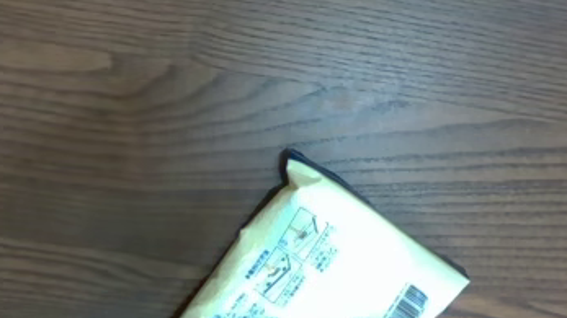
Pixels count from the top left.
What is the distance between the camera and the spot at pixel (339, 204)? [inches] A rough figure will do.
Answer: 12 inches
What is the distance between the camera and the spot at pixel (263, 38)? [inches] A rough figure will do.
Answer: 13 inches
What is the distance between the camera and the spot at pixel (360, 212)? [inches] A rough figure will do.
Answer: 12 inches
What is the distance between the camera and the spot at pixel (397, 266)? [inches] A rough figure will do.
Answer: 12 inches
